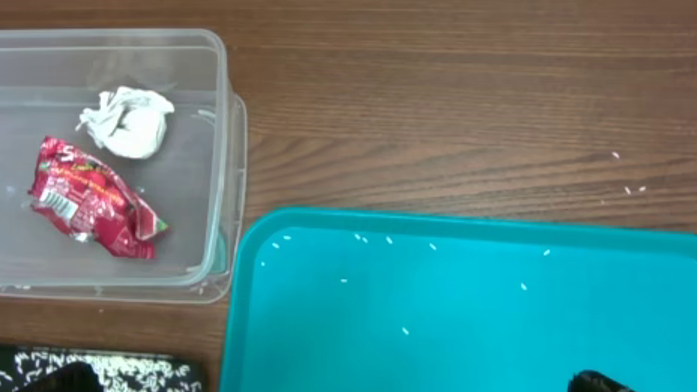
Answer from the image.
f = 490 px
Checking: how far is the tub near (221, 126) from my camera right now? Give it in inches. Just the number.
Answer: 13
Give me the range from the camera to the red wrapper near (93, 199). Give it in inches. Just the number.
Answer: 16
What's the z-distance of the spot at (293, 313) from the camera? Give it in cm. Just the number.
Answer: 40
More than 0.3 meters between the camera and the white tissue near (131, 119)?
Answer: Yes.
